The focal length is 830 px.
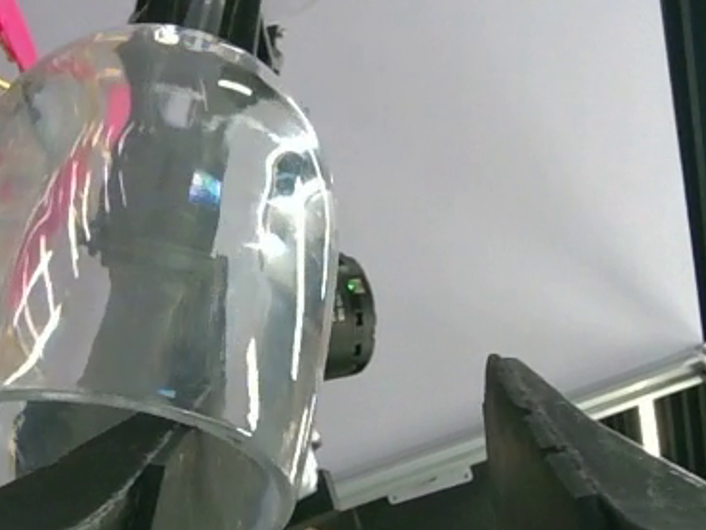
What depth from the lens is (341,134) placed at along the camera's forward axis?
820 millimetres

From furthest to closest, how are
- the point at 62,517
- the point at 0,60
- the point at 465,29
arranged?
the point at 465,29 → the point at 0,60 → the point at 62,517

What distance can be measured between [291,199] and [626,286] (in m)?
0.859

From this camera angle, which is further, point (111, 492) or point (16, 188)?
point (16, 188)

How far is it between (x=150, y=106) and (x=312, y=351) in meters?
0.049

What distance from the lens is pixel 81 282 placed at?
4.73 inches

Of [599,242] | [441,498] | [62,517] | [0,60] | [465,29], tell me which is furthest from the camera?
[441,498]

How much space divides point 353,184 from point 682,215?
38.4 cm

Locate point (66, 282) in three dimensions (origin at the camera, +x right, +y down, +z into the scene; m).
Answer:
(-0.041, 0.002, 0.120)

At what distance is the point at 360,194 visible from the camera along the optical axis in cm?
84.3

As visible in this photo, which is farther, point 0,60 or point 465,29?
point 465,29

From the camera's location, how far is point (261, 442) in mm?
121

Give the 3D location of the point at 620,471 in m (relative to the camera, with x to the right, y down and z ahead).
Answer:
(0.028, 0.022, 0.086)

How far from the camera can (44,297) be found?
119 millimetres

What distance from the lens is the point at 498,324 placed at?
920 mm

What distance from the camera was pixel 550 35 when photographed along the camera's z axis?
831 millimetres

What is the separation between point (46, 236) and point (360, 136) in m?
0.713

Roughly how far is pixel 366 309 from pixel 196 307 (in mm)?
250

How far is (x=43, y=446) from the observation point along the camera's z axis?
0.140 m

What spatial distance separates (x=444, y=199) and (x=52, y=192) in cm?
74.9

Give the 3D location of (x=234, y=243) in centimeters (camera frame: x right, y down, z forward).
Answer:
(-1.8, -0.3, 13.1)

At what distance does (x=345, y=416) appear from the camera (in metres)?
0.919

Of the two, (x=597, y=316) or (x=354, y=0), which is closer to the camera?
(x=354, y=0)
